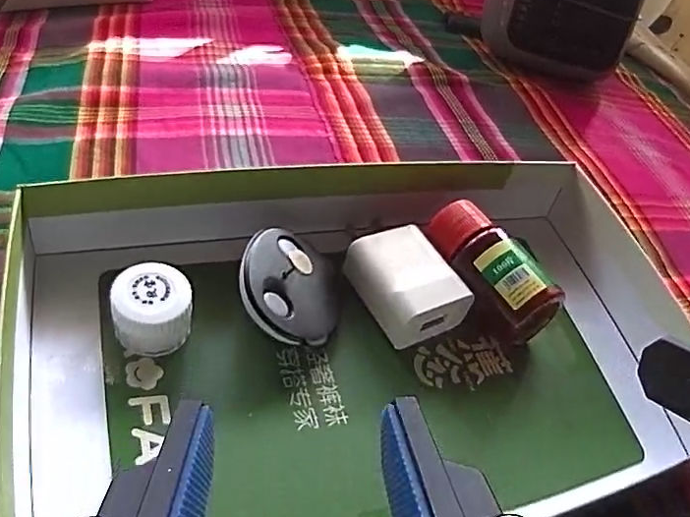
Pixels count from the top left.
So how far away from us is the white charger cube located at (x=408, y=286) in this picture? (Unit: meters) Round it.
0.21
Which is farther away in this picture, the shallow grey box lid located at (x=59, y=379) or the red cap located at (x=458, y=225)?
red cap
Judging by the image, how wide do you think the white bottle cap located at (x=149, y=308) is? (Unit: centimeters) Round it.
3
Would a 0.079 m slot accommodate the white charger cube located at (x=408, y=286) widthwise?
yes
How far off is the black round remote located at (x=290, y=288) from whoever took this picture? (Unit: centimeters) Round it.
20
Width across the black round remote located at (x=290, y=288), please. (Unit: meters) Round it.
0.04
